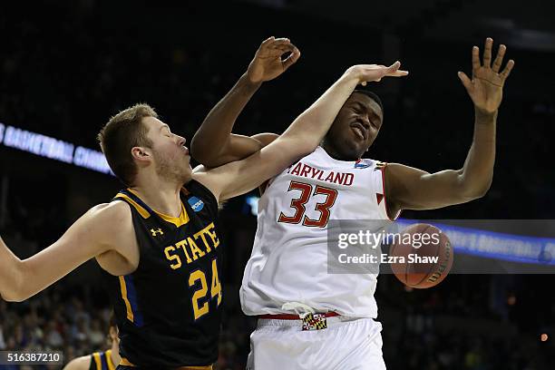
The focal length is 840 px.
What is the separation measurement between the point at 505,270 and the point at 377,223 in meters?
14.0

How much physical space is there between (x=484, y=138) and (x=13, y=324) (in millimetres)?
8162

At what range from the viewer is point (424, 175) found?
4051 millimetres

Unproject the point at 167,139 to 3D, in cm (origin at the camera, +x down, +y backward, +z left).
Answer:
(-20, -371, 49)

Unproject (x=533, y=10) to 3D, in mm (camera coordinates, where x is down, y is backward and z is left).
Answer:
(-4321, -20688, -6341)

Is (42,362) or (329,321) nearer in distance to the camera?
(329,321)

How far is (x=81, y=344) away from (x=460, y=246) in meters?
7.78

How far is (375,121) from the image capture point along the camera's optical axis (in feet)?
14.1

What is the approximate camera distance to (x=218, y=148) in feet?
13.1

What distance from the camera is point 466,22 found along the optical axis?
840 inches

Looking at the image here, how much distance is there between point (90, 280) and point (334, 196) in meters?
12.9

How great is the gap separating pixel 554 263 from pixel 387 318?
363cm

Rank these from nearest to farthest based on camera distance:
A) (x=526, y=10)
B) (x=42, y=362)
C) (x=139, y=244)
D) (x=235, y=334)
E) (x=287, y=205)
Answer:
1. (x=139, y=244)
2. (x=287, y=205)
3. (x=42, y=362)
4. (x=235, y=334)
5. (x=526, y=10)

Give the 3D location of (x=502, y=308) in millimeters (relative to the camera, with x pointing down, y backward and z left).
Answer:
(2576, -17391, -4689)

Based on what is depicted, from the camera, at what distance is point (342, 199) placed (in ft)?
13.4

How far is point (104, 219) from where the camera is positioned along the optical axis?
132 inches

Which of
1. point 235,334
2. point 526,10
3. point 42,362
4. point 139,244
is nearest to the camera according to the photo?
point 139,244

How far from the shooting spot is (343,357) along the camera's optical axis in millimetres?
3881

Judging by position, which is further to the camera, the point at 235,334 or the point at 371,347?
the point at 235,334

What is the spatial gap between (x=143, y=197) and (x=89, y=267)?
13348 millimetres

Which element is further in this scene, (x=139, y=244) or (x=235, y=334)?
(x=235, y=334)

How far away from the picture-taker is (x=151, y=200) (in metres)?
3.63

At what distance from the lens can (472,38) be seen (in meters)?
22.3
